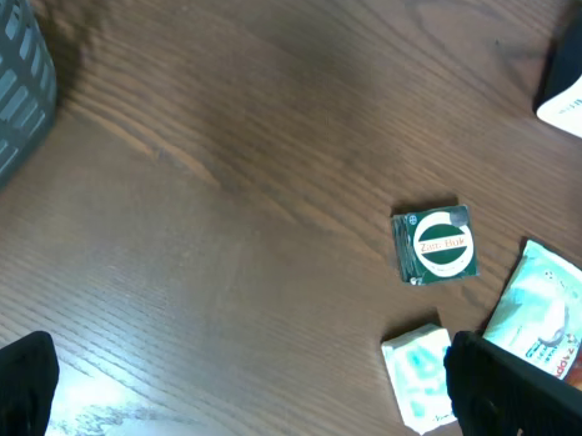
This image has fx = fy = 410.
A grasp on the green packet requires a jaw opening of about 6.4cm.
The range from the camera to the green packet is 34.4cm.
